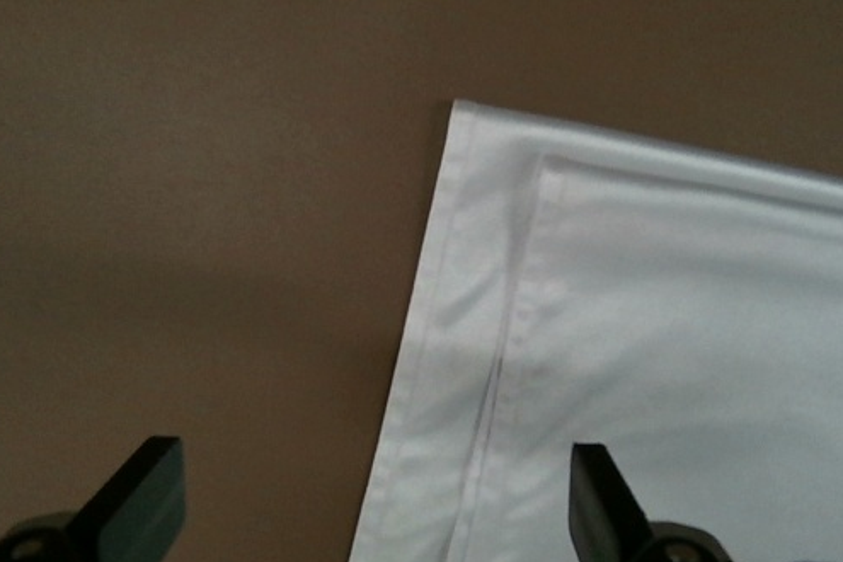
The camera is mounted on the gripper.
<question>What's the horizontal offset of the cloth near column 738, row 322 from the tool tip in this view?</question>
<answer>0.156 meters right.</answer>
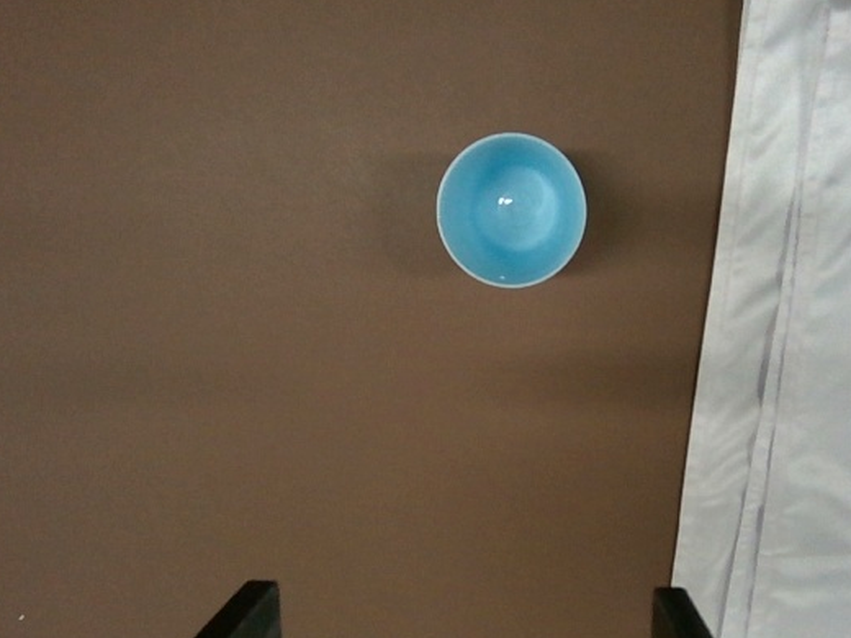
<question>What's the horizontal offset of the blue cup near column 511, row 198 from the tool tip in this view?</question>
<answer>0.012 meters right.</answer>
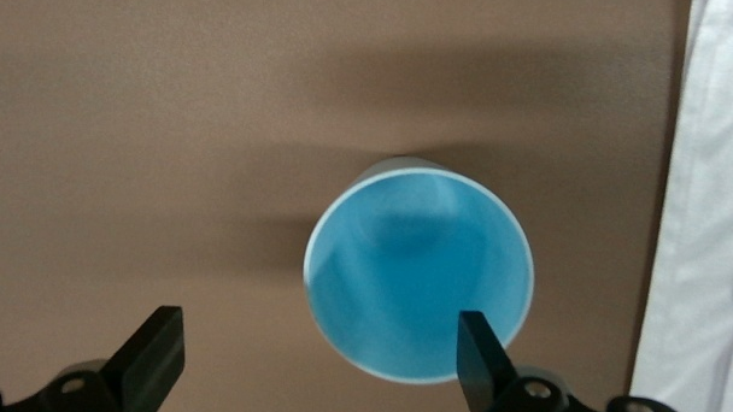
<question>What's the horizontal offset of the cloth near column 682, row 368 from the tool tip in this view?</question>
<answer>0.182 meters right.</answer>
